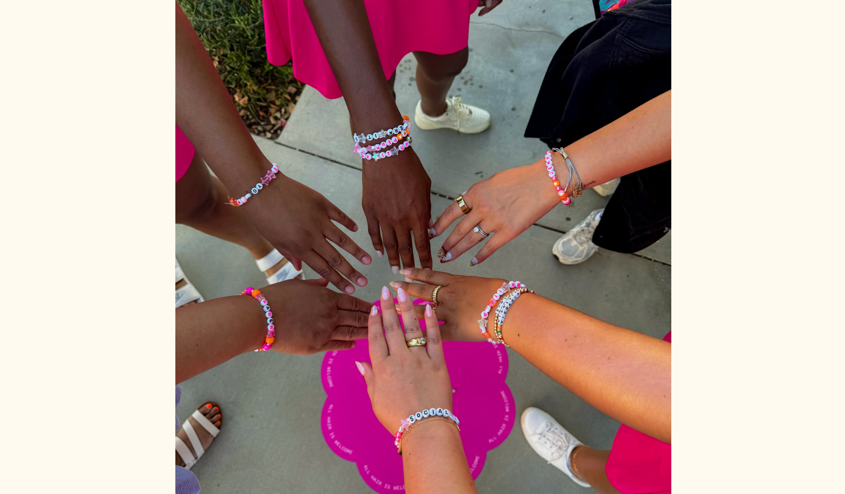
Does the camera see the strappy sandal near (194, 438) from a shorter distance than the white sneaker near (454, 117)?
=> Yes
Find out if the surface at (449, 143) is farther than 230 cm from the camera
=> No
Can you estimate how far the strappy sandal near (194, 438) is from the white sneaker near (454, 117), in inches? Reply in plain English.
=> The white sneaker near (454, 117) and the strappy sandal near (194, 438) are 48.3 in apart.
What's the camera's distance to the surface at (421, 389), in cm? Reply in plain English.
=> The surface at (421, 389) lies at roughly 92.0 cm from the camera.
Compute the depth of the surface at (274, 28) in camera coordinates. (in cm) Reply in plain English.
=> Looking through the camera, the surface at (274, 28) is about 113.2 cm away.
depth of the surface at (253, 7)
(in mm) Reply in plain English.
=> In camera coordinates, the surface at (253, 7) has a depth of 1714 mm.
